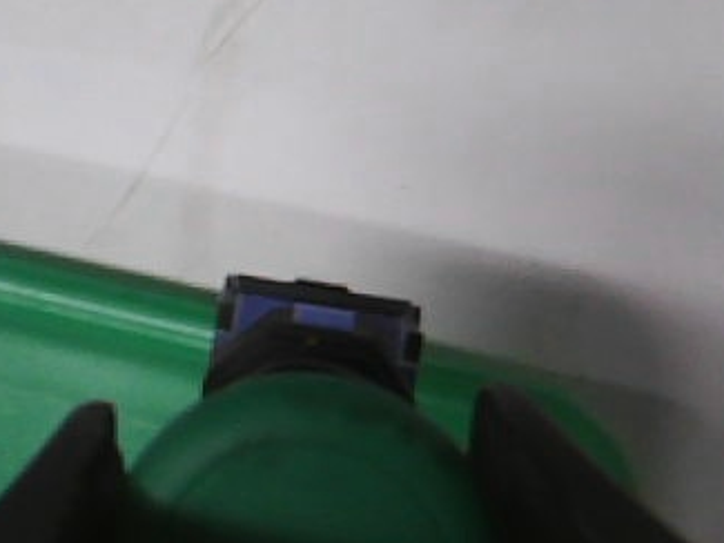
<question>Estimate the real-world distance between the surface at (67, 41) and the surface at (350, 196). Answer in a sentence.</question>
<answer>The surface at (67, 41) and the surface at (350, 196) sit about 0.081m from each other.</answer>
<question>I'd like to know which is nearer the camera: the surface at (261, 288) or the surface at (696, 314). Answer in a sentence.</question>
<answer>Between the surface at (261, 288) and the surface at (696, 314), the one more in the foreground is the surface at (261, 288).</answer>
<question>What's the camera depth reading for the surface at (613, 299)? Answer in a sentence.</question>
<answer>The distance from the camera to the surface at (613, 299) is 0.265m.</answer>
